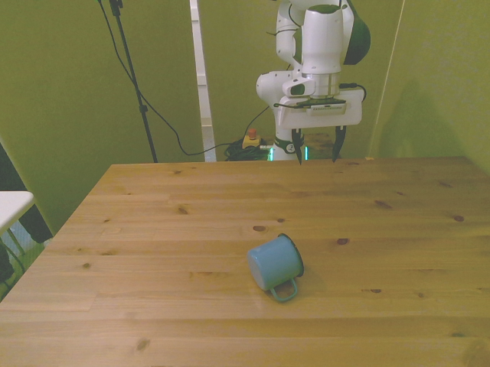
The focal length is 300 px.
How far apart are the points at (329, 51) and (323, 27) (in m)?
0.047
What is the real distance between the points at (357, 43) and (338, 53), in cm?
9.6
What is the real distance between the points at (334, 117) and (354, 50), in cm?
15.8
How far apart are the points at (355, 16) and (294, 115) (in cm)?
28.4
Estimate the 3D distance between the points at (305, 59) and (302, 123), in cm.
14.1
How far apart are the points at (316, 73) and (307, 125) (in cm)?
12.2
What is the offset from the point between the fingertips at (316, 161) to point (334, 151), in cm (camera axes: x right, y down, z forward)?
3.8, -2.5, -2.4
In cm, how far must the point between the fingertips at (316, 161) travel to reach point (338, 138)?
8.2
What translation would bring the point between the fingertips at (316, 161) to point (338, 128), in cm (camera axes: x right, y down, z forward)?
4.1, -7.6, -5.1
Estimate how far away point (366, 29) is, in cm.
68.9
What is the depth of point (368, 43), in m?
0.701
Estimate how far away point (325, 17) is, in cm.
59.8
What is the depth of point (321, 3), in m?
0.798
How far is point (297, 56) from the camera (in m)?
0.695
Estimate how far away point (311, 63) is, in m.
0.646
